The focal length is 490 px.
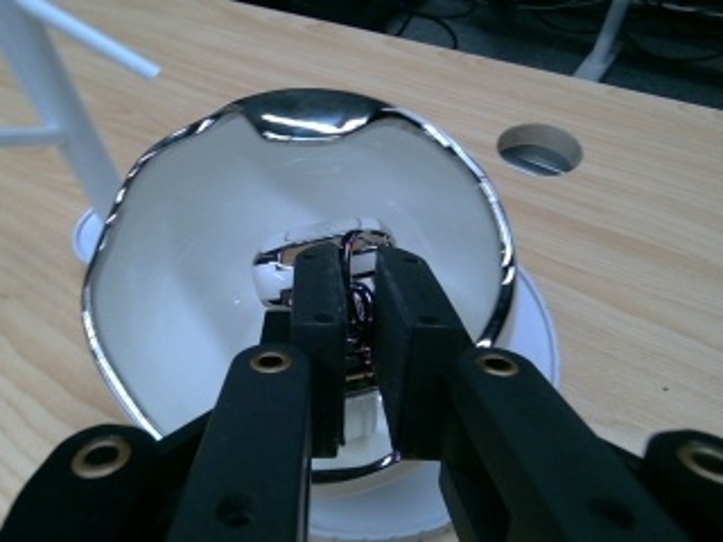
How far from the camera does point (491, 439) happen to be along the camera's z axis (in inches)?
2.45

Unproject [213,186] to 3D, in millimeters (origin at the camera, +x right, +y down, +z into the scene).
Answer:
(-57, -32, 183)

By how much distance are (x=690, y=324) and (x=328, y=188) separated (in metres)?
0.178

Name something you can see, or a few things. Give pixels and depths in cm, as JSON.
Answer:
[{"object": "post", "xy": [50, 93], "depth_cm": 18.9}]

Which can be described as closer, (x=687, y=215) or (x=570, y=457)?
(x=570, y=457)

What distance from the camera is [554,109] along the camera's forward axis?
1.101 feet

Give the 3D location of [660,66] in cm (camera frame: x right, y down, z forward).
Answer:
(85.4, -58.9, 148.8)

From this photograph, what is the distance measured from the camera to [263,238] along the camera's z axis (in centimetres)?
20.2

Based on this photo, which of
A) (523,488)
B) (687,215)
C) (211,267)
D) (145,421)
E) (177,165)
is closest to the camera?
(523,488)

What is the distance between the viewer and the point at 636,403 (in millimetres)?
214

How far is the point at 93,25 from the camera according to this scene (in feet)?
1.438

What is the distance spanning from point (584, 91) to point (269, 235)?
0.259 m

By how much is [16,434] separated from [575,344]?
25.4 cm

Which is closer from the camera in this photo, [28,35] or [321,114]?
[321,114]

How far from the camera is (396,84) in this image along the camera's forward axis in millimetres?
359

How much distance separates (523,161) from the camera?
31.9 centimetres

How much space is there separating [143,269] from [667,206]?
10.60 inches

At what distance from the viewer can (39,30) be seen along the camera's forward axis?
0.574ft
